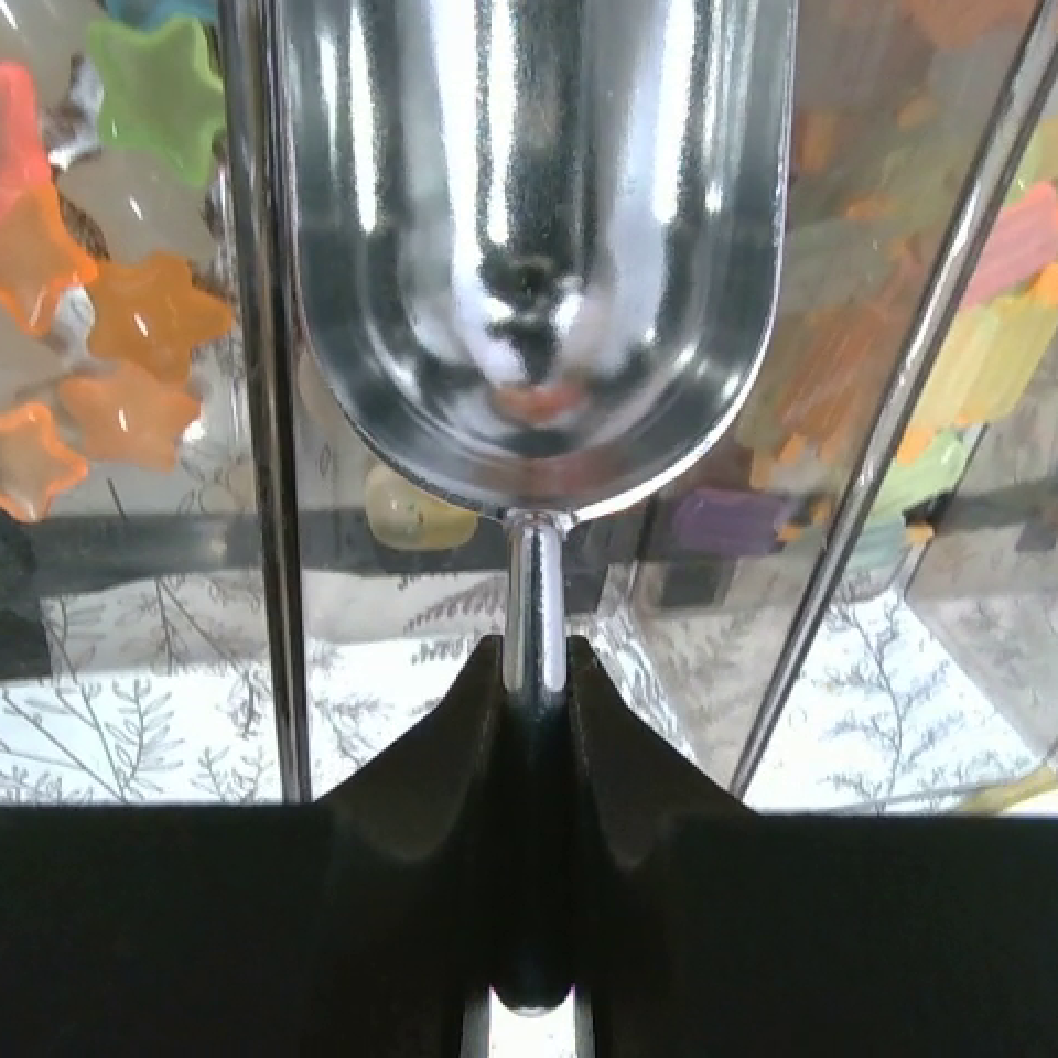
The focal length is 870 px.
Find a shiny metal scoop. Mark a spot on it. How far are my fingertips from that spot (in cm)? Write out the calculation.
Where the fingertips would meet: pixel (537, 650), depth ≈ 14.9 cm
Shiny metal scoop: pixel (536, 186), depth ≈ 10.7 cm
Ahead = object depth - fingertip depth = 10.7 - 14.9 = -4.2 cm
Right of the fingertips ≈ 0.0 cm
Down from the fingertips ≈ -6.3 cm
Distance = √(ahead² + right² + down²) = √((-4.2)² + 0.0² + (-6.3)²) = 7.6 cm
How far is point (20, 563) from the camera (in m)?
0.163
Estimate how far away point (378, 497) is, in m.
0.174
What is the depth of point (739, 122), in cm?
10.7
